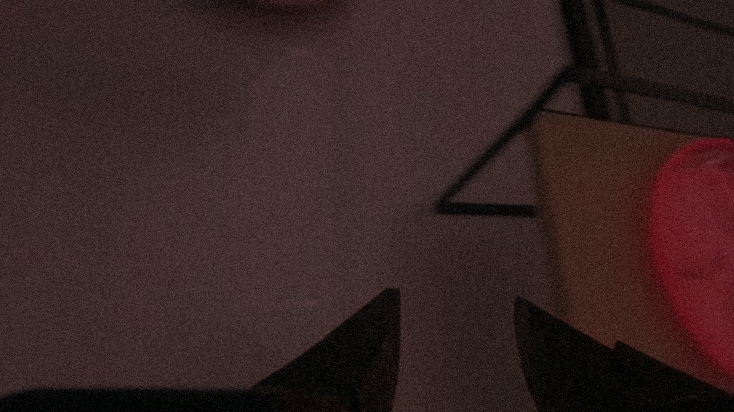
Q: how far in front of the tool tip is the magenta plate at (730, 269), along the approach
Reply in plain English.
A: Close to 13.6 cm.
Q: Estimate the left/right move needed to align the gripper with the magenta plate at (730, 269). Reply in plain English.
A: About 18.5 cm right, I think.
